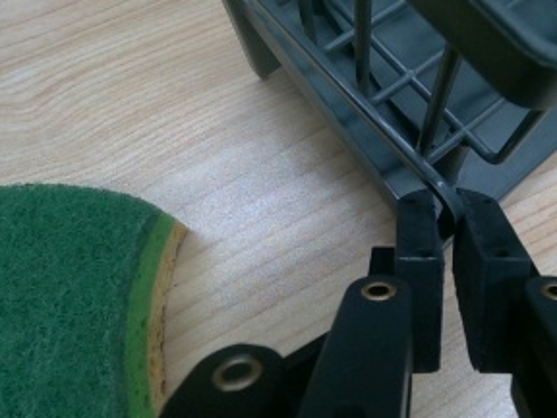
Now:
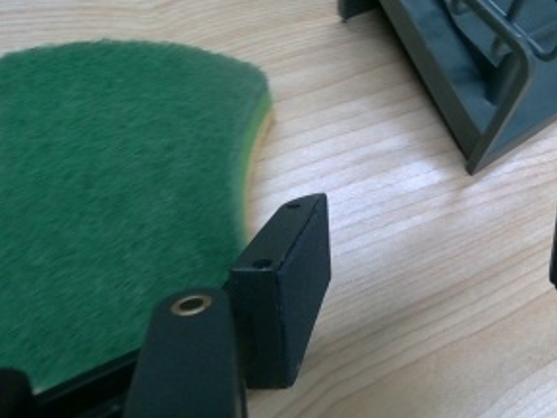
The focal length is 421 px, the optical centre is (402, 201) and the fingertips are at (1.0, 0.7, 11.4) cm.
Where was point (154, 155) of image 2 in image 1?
[8, 357]
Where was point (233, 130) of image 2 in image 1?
[109, 297]
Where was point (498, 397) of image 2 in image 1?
out of view
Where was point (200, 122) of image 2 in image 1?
[64, 298]
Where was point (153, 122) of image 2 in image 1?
[4, 310]
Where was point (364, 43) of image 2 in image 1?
[289, 105]
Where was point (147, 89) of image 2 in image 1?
out of view
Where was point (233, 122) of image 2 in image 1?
[108, 288]
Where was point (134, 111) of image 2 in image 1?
out of view
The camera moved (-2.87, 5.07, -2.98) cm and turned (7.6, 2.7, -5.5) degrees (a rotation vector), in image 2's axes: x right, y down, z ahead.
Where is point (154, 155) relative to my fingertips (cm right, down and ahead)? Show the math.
In image 1: (8, 357)
Lens distortion: small
Corrected for the turn = (8, 357) rotated by (-7.6, -2.7, 5.5) degrees = (-73, 389)
Disparity in y = 389 - 155 = 234 px
Pixels from centre = 389 - 201 = 188 px
Depth = (focal length * move down - pixels from centre * move ahead) / disparity = (421 * 5.07 - 188 * (-2.98)) / 234 = (2134.47 - (-560.24)) / 234 = 2694.71 / 234 = 11.5 cm
Right of the camera = (x - centre x) * depth / focal length = (154 - 402) * 11.5 / 421 = -6.8 cm
Down from the camera = (y - centre y) * depth / focal length = (155 - 201) * 11.5 / 421 = -1.3 cm
From the fingertips = (right, down, depth) - fingertips = (-6.8, -1.3, 11.5) - (1.0, 0.7, 11.4) = (-7.8, -2.0, 0.1) cm
Between the fingers? no
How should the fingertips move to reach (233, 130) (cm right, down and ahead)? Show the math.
In image 1: (109, 297)
Lens distortion: small
Corrected for the turn = (109, 297) rotated by (-7.6, -2.7, 5.5) degrees = (56, 330)
Disparity in y = 330 - 130 = 200 px
Pixels from centre = 330 - 201 = 129 px
Depth = (focal length * move down - pixels from centre * move ahead) / disparity = (421 * 5.07 - 129 * (-2.98)) / 200 = (2134.47 - (-384.42)) / 200 = 2518.89 / 200 = 12.6 cm
Right of the camera = (x - centre x) * depth / focal length = (233 - 402) * 12.6 / 421 = -5.1 cm
Down from the camera = (y - centre y) * depth / focal length = (130 - 201) * 12.6 / 421 = -2.1 cm
From the fingertips = (right, down, depth) - fingertips = (-5.1, -2.1, 12.6) - (1.0, 0.7, 11.4) = (-6.1, -2.8, 1.2) cm
Between the fingers? no
